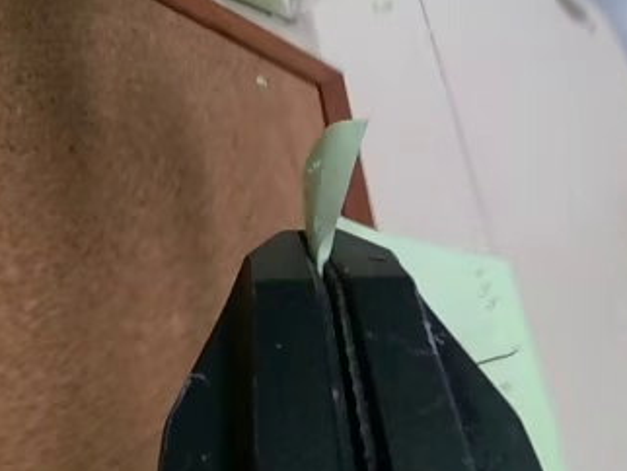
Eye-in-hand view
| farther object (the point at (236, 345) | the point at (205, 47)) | the point at (205, 47) |
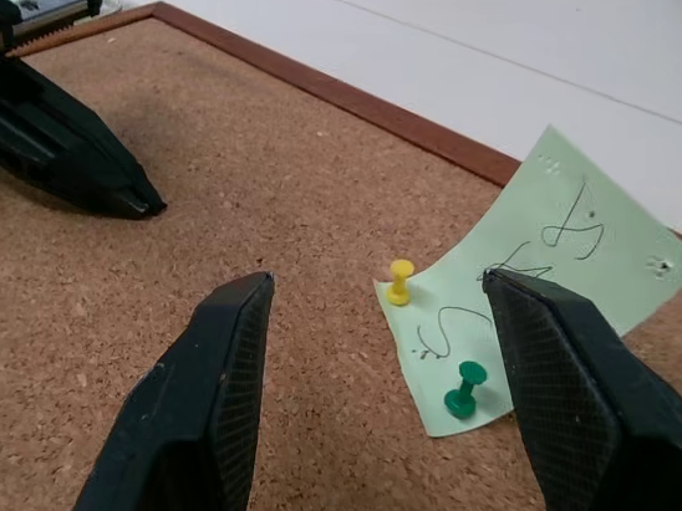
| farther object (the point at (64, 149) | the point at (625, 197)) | the point at (64, 149) |
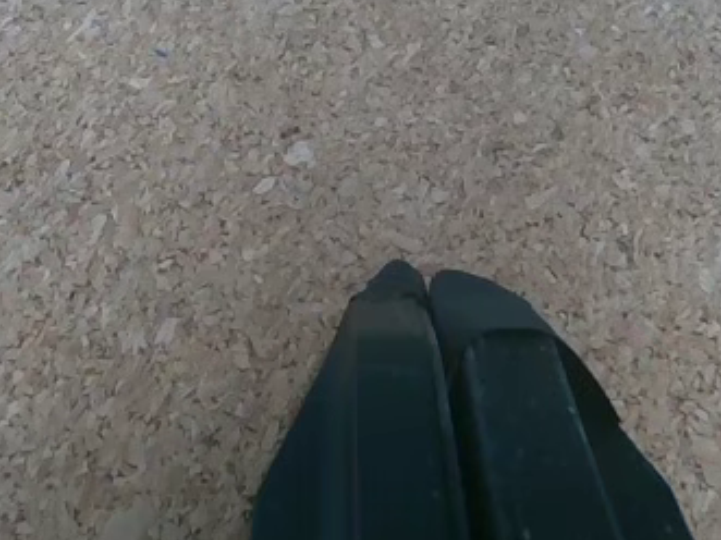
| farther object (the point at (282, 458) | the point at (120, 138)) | the point at (120, 138) |
